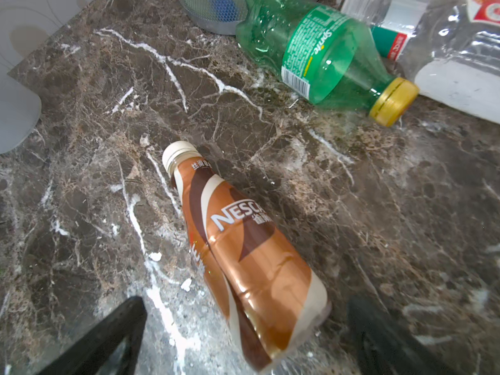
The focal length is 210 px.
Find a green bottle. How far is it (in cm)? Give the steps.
Pixel: (297, 37)
Opposite edges: (245, 20), (414, 99)
Apparent size = sqrt((414 - 245)**2 + (99 - 20)**2) = 187 px
True size ~ 15.0 cm
Depth = focal length * true size / apparent size = 210 * 15.0 / 187 = 16.8 cm
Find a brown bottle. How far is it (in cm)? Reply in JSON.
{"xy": [270, 293], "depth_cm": 10.5}
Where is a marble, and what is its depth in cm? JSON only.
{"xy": [409, 208], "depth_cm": 16.0}
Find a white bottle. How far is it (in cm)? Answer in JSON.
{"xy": [468, 48], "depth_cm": 13.6}
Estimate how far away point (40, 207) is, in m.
0.237
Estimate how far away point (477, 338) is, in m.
0.130
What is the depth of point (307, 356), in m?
0.145
